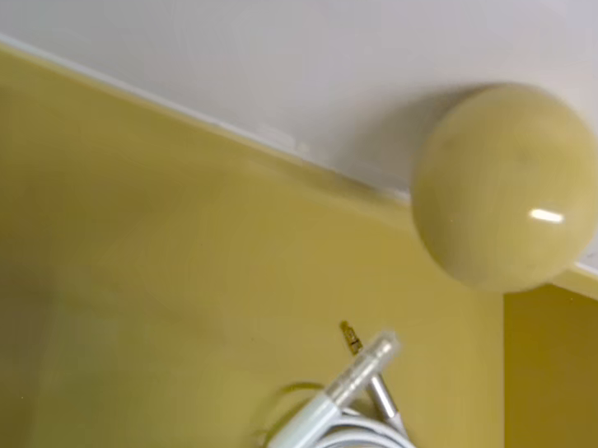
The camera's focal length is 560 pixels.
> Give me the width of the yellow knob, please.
about 3cm
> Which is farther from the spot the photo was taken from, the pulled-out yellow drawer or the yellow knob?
the pulled-out yellow drawer
